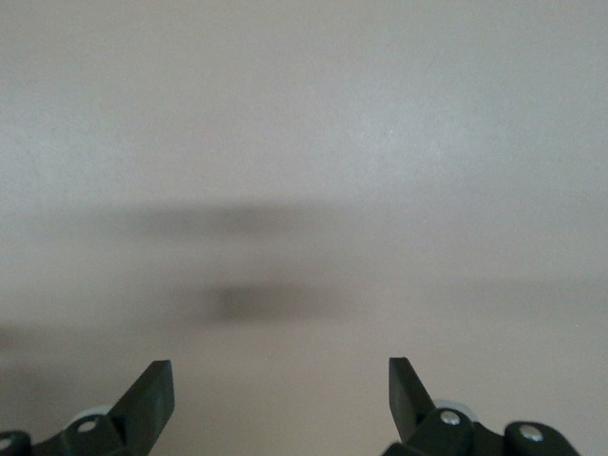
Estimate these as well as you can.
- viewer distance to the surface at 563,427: 14 in
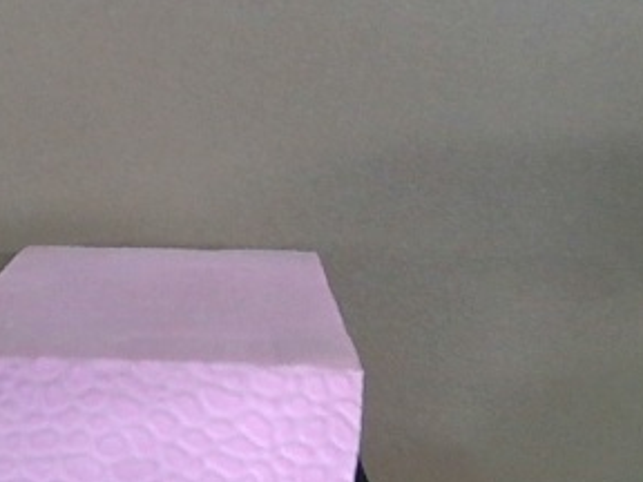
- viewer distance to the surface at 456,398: 9 in
